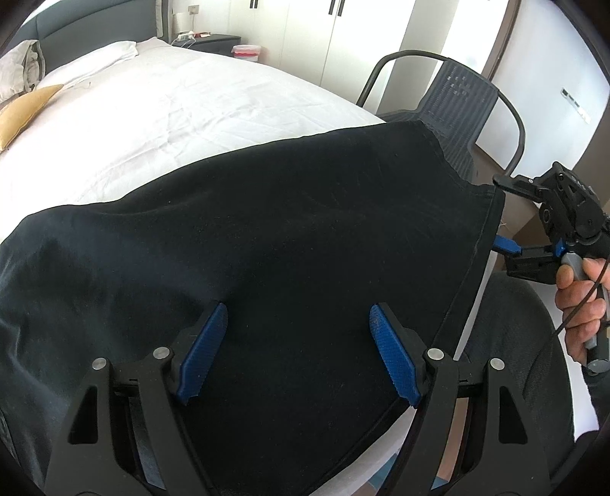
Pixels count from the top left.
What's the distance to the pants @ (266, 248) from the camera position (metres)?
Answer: 0.140 m.
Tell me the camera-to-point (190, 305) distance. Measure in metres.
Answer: 0.120 m.
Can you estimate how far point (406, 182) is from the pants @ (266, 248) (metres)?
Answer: 0.155 m.
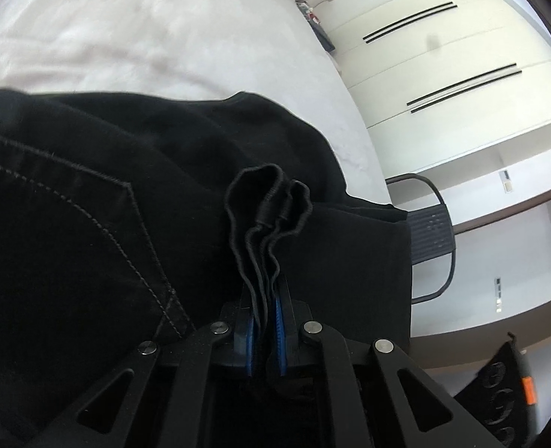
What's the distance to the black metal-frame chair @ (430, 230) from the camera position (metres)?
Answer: 1.238 m.
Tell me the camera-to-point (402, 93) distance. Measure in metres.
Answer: 1.315 m.
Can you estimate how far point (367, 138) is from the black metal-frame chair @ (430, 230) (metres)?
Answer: 0.953 m.
